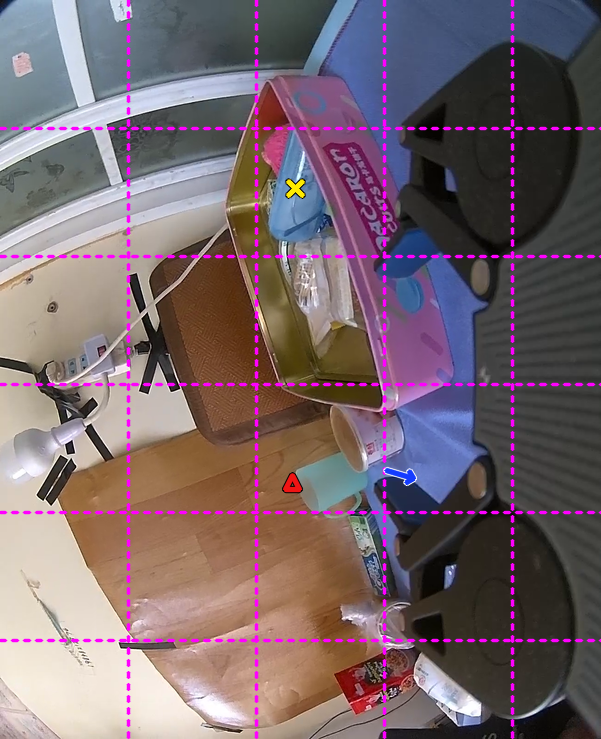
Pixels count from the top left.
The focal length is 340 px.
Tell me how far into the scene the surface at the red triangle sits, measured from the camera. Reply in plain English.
Approximately 58 cm.
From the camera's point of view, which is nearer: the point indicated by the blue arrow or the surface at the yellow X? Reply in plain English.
The surface at the yellow X is nearer the lens.
